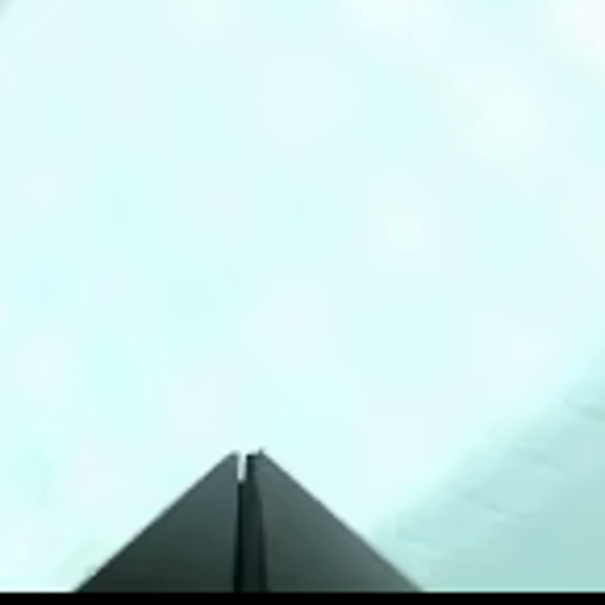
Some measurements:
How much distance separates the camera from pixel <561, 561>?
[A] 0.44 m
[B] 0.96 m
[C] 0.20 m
[A] 0.44 m
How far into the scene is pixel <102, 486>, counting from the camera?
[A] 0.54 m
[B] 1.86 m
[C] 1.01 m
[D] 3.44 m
[A] 0.54 m
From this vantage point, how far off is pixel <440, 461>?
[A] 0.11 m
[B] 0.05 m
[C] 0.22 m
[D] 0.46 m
[D] 0.46 m
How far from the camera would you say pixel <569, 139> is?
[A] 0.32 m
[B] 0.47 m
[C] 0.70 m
[B] 0.47 m
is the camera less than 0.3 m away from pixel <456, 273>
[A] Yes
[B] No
[B] No
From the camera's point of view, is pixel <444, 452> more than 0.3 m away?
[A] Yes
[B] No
[A] Yes
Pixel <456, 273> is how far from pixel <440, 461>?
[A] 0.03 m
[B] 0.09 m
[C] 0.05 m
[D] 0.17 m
[B] 0.09 m
